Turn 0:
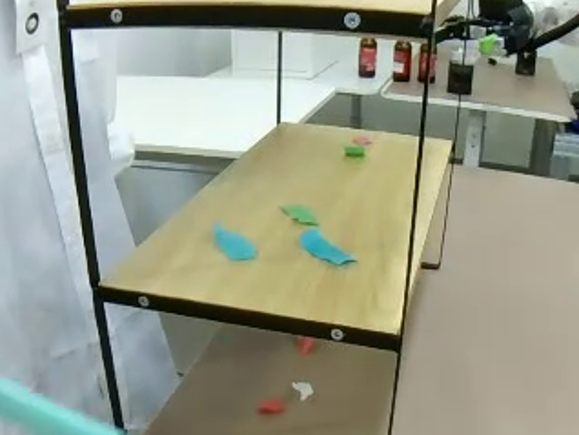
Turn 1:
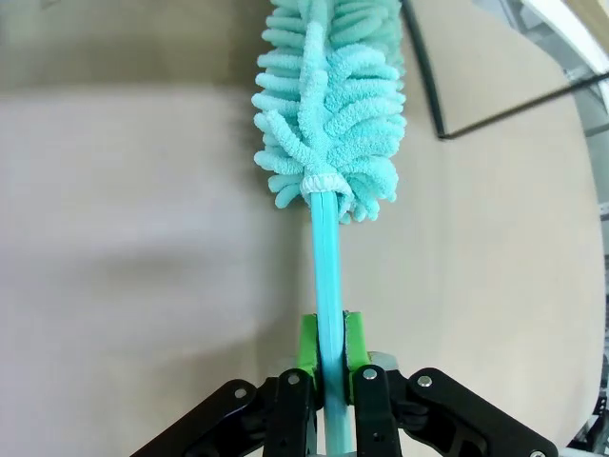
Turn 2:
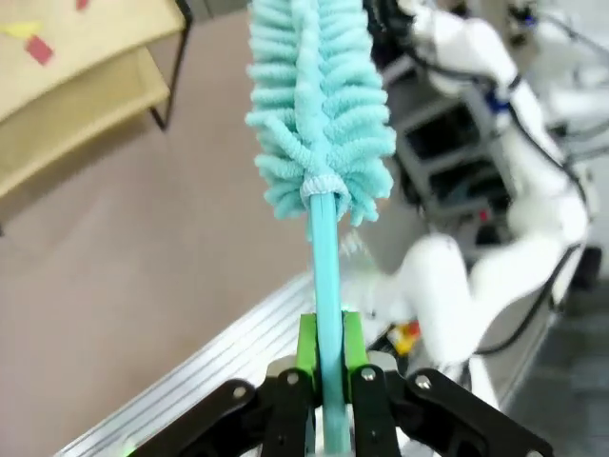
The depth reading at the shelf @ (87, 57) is 0.272 m.
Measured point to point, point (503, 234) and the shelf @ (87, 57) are 2.965 m apart.
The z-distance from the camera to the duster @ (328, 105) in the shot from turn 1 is 0.131 m.
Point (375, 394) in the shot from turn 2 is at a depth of 0.093 m.
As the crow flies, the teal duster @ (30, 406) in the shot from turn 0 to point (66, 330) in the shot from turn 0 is 0.309 m.
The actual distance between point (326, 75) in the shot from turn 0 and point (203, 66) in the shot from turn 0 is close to 0.517 m.
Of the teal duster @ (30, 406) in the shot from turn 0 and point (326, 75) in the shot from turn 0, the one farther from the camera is point (326, 75) in the shot from turn 0.
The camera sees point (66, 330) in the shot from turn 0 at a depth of 0.675 m.
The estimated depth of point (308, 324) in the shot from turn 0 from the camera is 0.385 m.
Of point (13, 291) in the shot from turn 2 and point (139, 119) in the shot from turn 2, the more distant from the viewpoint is point (139, 119) in the shot from turn 2.
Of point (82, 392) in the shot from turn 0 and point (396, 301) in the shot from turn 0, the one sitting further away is point (82, 392) in the shot from turn 0.
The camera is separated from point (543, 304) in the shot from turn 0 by 0.708 m.
